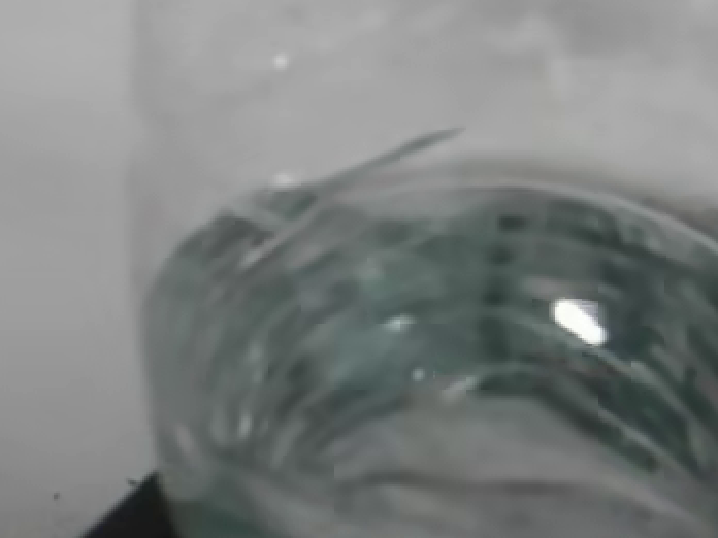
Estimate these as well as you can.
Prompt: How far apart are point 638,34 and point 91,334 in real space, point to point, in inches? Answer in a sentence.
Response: Measured in 3D, the distance from point 638,34 to point 91,334 is 9.8 in.

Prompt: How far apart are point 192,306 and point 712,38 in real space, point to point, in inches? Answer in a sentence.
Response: Measured in 3D, the distance from point 192,306 to point 712,38 is 9.8 in.

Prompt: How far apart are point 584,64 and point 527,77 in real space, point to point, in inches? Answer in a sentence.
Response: Measured in 3D, the distance from point 584,64 to point 527,77 is 1.0 in.

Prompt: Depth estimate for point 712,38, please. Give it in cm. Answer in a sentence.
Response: From the viewpoint of this photo, point 712,38 is 38.5 cm away.

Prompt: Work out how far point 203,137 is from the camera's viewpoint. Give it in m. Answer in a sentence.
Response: Measured from the camera, point 203,137 is 0.315 m away.

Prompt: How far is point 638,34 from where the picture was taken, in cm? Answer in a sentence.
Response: Point 638,34 appears at a camera distance of 38.6 cm.

